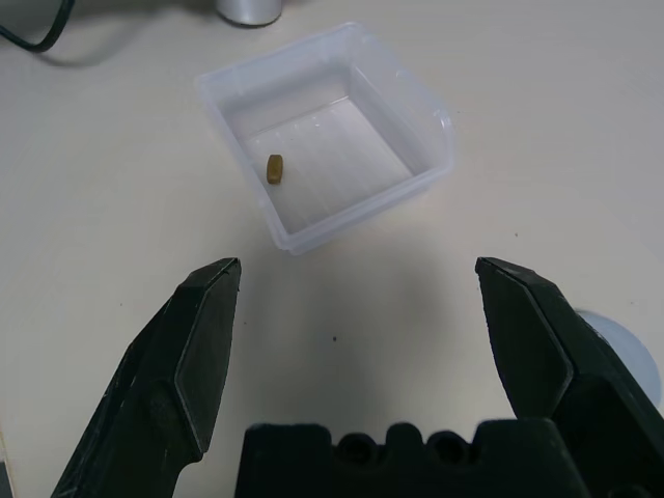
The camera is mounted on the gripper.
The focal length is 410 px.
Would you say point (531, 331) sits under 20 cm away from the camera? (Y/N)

Y

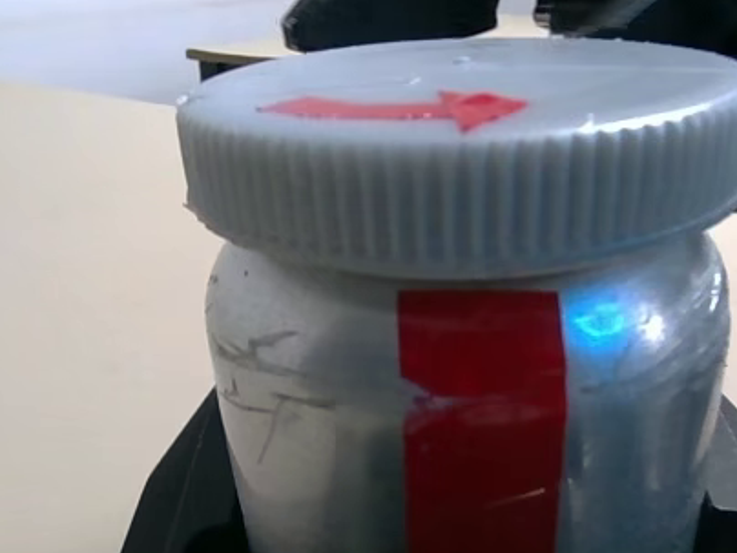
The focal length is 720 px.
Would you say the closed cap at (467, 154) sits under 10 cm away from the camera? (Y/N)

Y

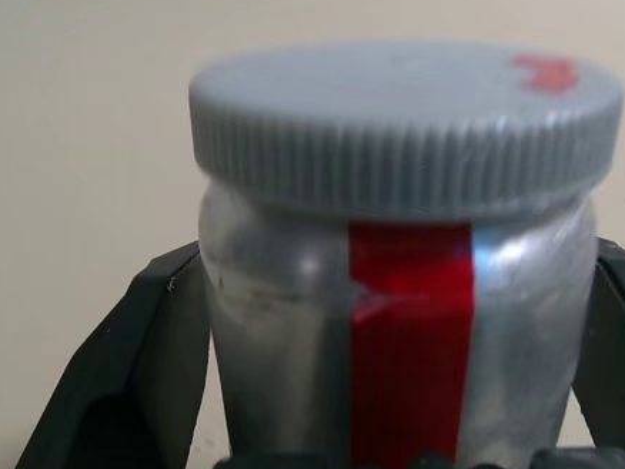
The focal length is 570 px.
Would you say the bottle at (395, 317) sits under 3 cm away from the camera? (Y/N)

N

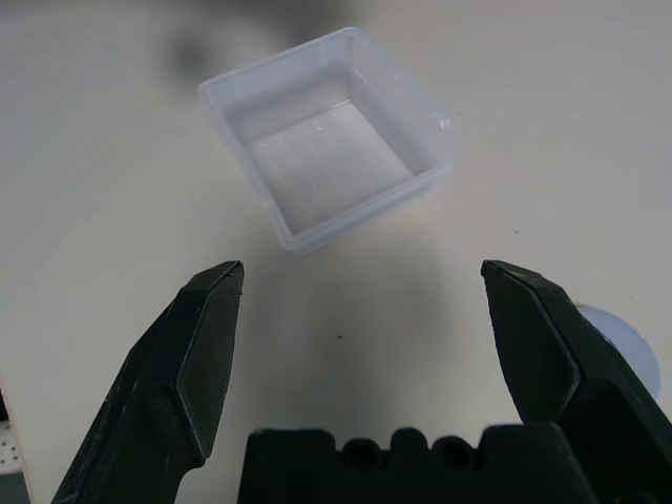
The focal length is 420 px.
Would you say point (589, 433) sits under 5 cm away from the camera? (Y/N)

N

